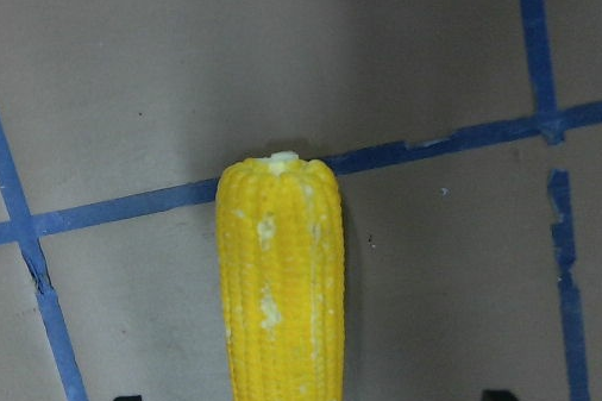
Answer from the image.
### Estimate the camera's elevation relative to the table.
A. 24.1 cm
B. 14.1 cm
A

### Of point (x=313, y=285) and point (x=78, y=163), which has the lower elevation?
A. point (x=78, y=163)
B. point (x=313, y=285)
A

